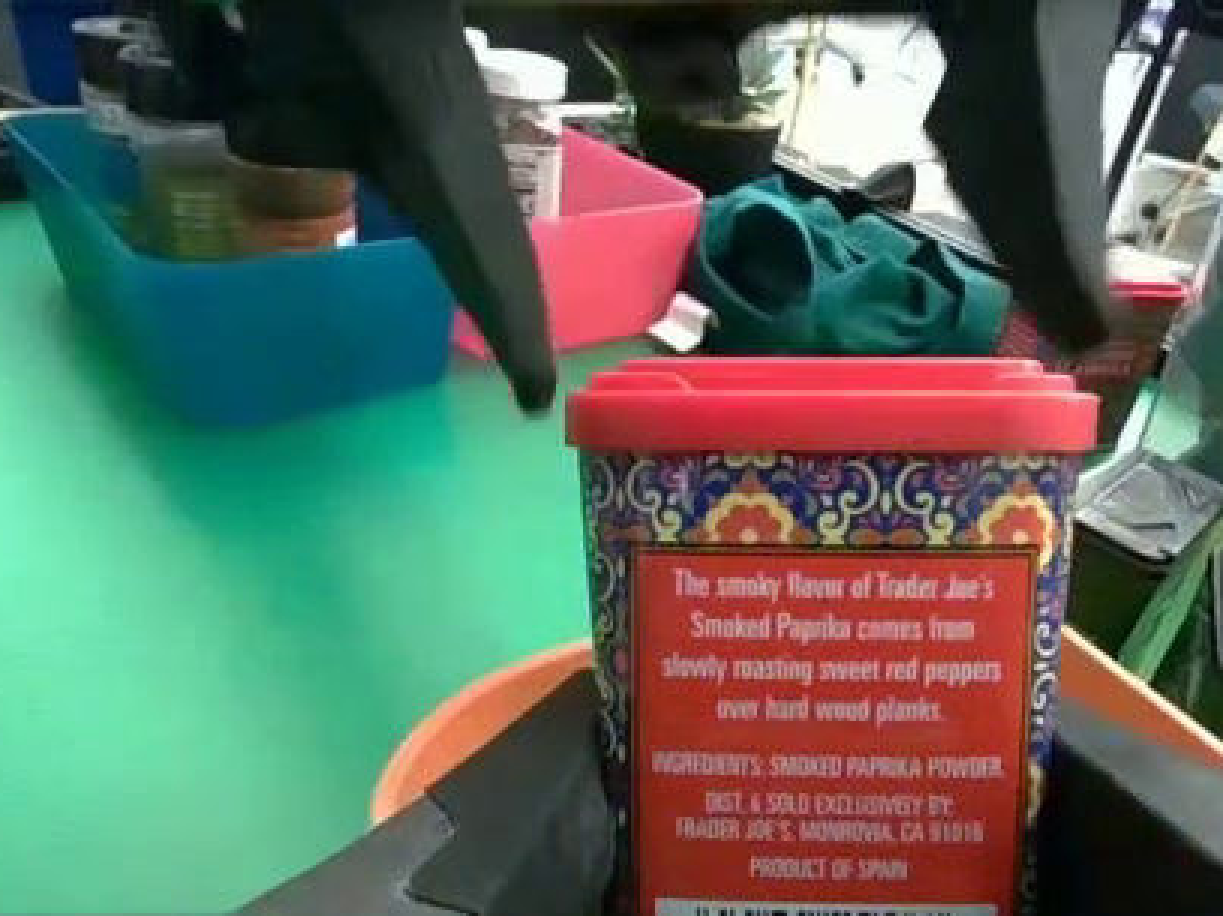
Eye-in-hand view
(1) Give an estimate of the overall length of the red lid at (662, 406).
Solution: 41 mm
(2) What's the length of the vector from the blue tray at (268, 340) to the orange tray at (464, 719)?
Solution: 246 mm
